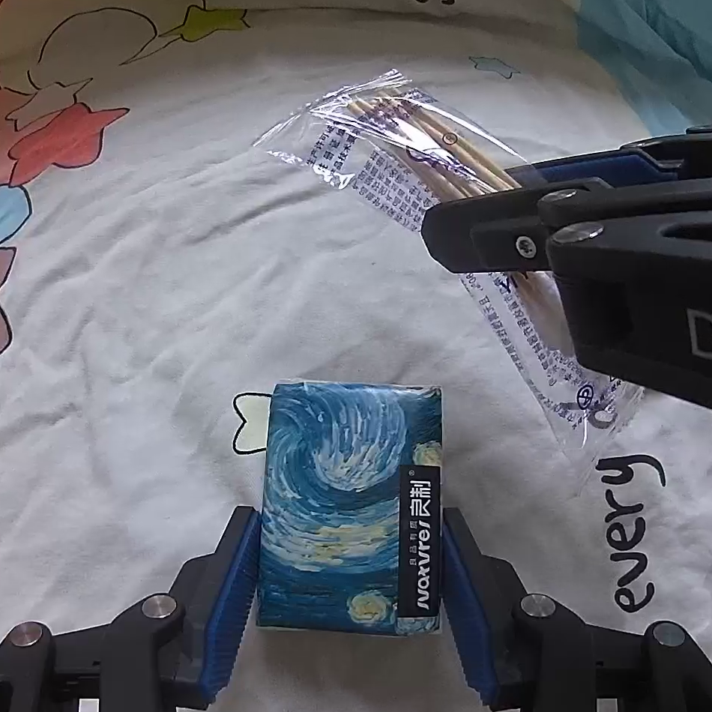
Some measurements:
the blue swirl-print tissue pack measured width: 0.044 m
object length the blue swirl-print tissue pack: 0.062 m
